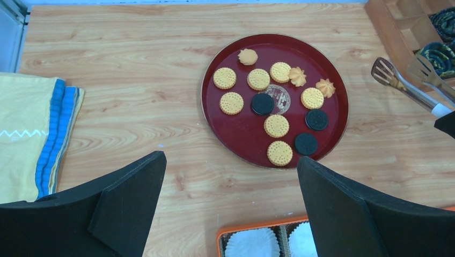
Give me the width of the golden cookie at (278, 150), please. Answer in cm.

4.9 centimetres or so.

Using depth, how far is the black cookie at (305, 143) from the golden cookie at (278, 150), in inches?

Somewhere around 2.2 inches.

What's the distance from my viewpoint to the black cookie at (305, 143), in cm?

Its depth is about 44.7 centimetres.

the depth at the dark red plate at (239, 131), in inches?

Maybe 18.0 inches.

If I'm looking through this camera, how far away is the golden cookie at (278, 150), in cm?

It's 44.1 centimetres away.

